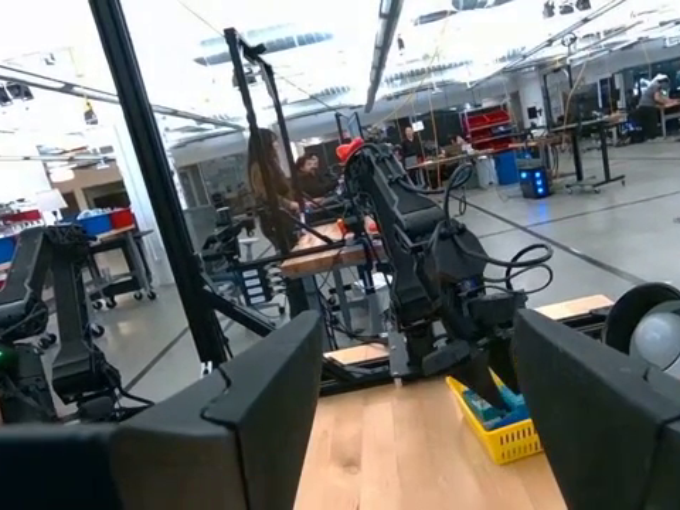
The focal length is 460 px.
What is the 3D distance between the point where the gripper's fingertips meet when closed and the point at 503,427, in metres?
0.493

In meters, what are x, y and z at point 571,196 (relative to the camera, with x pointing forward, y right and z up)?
(5.636, 2.973, 0.756)

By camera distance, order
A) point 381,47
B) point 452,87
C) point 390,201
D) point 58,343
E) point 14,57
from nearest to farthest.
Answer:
point 390,201 → point 58,343 → point 14,57 → point 381,47 → point 452,87

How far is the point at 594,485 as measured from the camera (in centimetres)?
7.0

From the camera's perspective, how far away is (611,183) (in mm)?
5713

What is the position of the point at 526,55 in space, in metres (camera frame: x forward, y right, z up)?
(5.388, 2.276, 2.432)

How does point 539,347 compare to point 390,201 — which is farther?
point 390,201

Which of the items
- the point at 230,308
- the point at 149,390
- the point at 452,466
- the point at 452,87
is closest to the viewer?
the point at 452,466

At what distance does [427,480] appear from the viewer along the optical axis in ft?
1.785

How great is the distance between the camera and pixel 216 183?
5.265 m

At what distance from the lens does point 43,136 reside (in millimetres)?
5025

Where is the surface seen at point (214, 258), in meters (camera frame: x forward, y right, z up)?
(2.055, -0.540, -0.014)

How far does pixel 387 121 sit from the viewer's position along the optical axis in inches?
217.38

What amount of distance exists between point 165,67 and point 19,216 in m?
2.112

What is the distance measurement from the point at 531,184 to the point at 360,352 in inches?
219.97

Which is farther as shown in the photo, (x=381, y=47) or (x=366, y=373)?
(x=381, y=47)

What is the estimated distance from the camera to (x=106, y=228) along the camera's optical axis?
16.021 feet

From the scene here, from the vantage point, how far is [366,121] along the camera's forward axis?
5519mm

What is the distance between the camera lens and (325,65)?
5219mm

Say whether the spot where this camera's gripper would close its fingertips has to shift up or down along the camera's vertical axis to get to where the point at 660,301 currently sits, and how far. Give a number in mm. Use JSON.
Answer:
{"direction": "down", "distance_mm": 34}

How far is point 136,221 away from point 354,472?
5.253 metres

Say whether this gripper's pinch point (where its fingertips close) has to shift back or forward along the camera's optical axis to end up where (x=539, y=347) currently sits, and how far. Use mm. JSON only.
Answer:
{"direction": "back", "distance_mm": 21}

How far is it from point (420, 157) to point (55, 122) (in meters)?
4.000

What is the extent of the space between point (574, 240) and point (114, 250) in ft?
16.512

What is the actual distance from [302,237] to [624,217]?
3.664 metres

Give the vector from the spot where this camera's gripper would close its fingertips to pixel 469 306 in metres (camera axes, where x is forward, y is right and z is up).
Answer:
(0.456, 0.143, -0.047)

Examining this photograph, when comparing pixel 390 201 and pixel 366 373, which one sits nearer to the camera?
pixel 390 201
